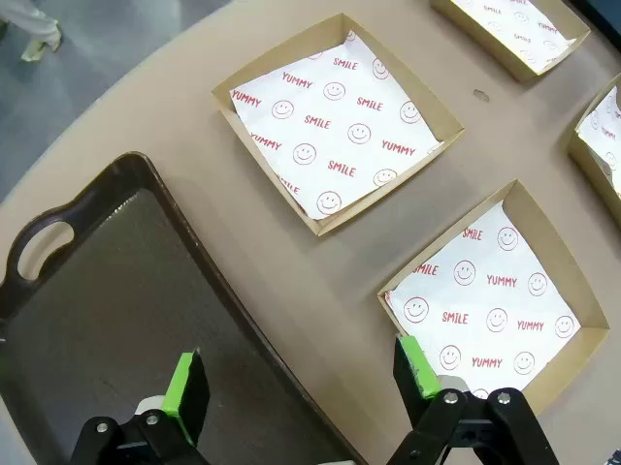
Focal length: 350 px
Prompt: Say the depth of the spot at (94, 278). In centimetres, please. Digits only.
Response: 26.0

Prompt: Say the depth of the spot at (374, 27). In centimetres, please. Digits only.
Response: 28.3

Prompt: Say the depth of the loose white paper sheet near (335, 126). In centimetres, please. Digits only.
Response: 26.4

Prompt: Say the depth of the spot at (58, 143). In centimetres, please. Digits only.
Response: 29.7

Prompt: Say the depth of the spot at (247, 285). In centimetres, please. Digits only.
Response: 25.2

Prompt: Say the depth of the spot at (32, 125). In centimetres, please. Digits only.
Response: 114.0

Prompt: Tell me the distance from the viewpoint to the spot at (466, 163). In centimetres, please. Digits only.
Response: 25.3

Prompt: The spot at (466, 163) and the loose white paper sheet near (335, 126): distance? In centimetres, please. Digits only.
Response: 10.7

